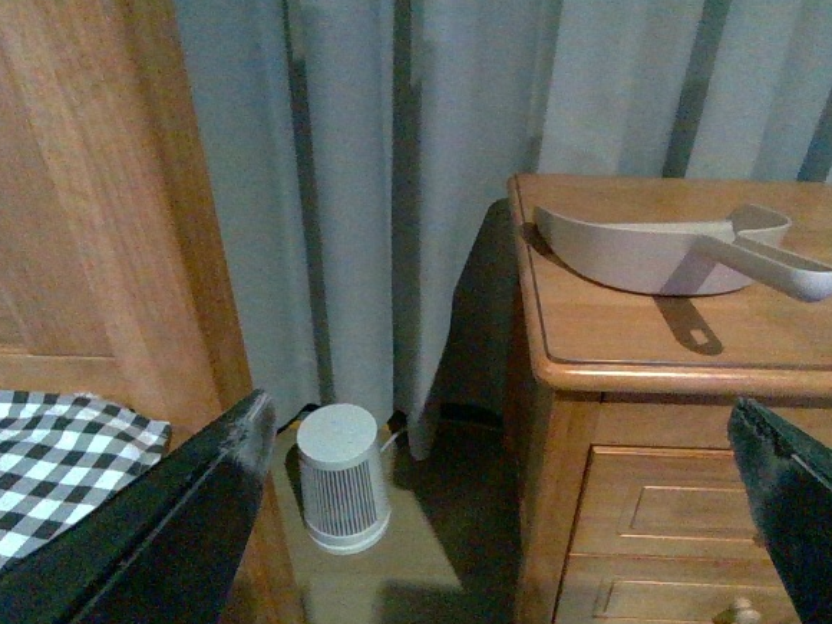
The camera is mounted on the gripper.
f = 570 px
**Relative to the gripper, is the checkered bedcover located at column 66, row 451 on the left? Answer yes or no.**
yes

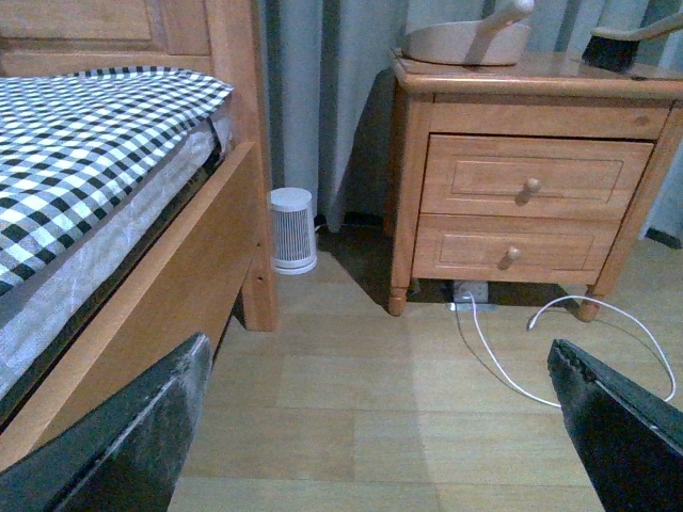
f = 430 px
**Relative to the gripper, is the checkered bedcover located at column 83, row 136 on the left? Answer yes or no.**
yes

